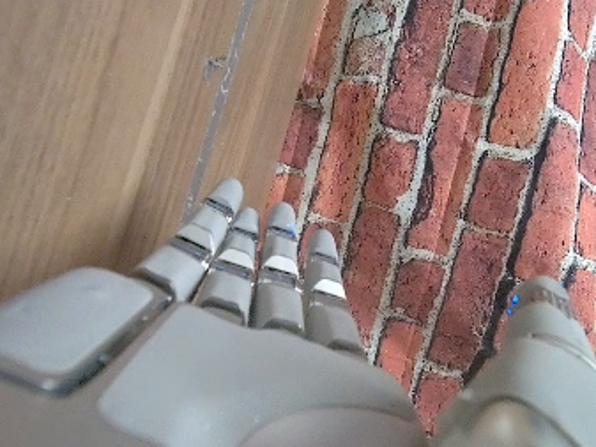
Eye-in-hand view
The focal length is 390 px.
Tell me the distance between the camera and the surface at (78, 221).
164 millimetres

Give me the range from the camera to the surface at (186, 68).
221 millimetres

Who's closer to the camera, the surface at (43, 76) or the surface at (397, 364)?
The surface at (43, 76)

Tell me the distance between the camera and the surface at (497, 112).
488 millimetres

